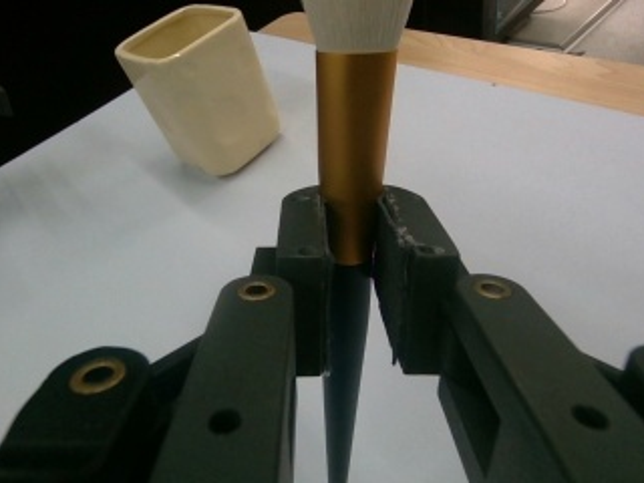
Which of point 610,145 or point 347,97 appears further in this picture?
point 610,145

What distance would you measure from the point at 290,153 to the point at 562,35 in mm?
1742

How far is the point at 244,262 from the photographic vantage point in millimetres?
304

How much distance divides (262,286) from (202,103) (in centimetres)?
28.2

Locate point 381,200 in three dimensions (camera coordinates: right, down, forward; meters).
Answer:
(0.013, -0.009, 0.096)

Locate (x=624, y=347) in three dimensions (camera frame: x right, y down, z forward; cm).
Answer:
(14.3, 5.0, 20.4)

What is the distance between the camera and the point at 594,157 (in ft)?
0.95

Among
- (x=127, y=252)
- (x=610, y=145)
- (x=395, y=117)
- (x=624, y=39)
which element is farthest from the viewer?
(x=624, y=39)

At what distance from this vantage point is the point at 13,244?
1.276 feet

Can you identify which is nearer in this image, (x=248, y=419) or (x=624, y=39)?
(x=248, y=419)

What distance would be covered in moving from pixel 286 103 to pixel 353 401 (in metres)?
0.37

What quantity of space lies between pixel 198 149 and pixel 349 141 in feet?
0.97

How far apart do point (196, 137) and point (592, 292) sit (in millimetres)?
288

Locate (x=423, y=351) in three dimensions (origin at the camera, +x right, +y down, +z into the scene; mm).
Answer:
(19, 20, 81)

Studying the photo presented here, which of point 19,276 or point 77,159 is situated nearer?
point 19,276

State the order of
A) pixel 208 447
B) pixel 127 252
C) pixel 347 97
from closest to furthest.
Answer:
1. pixel 208 447
2. pixel 347 97
3. pixel 127 252

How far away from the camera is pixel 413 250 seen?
0.08m

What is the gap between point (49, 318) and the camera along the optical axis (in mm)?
314

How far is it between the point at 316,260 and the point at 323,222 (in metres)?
0.01

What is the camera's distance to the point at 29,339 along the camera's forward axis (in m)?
0.31

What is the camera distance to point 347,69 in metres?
0.08

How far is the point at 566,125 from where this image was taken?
0.32 m

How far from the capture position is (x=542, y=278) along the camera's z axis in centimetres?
23.9
